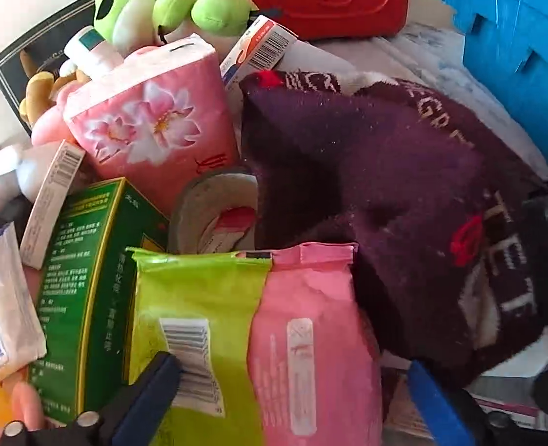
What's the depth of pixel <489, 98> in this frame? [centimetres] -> 30.2 centimetres.
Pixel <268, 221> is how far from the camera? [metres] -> 0.137 metres.
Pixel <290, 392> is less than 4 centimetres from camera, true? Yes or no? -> No.
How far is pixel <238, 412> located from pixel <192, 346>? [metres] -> 0.028 metres.
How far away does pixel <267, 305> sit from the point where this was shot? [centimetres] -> 9.3 centimetres.
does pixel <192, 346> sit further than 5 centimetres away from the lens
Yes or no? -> Yes.
